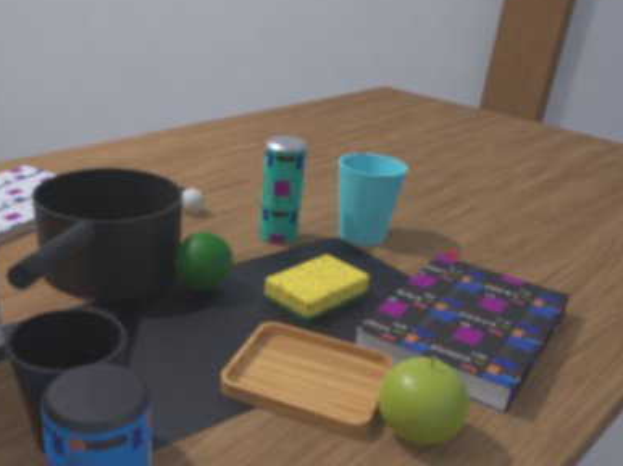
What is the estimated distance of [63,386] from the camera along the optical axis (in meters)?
0.400

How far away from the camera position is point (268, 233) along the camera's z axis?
0.901 metres

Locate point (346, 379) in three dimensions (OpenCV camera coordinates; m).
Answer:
(0.033, 0.139, 0.643)

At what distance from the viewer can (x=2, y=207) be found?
889 mm

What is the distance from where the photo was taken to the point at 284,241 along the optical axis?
2.969ft

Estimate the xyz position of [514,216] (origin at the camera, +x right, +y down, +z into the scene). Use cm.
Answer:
(30.8, -2.3, 109.0)

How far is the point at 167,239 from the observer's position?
2.453 feet

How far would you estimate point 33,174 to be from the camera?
3.310 ft

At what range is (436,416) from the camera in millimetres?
542

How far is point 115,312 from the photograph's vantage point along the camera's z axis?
2.329 feet

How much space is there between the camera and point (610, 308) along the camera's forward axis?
0.843m
